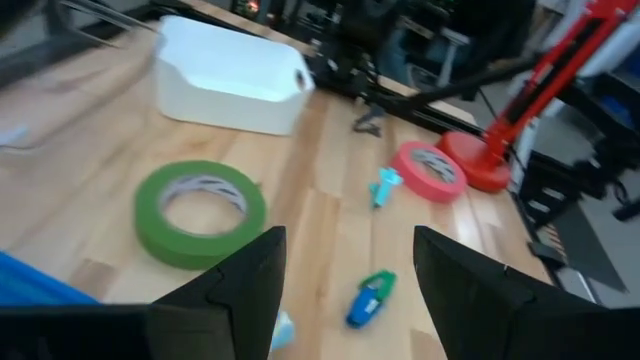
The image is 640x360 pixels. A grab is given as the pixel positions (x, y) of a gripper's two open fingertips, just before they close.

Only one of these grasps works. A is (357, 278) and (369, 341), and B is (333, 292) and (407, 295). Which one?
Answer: B

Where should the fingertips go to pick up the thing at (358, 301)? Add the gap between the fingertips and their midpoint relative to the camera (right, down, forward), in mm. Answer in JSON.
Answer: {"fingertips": [[347, 282], [388, 314]], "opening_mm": 50, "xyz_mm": [45, 113, 319]}

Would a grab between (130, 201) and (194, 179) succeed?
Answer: No

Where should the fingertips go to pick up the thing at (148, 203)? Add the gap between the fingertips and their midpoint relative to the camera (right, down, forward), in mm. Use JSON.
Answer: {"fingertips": [[122, 203], [178, 210]], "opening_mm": 48, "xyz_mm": [-161, 22, 304]}

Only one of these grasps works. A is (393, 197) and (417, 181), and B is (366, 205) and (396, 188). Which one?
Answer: B

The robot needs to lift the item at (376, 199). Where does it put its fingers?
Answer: [[362, 186], [402, 200]]

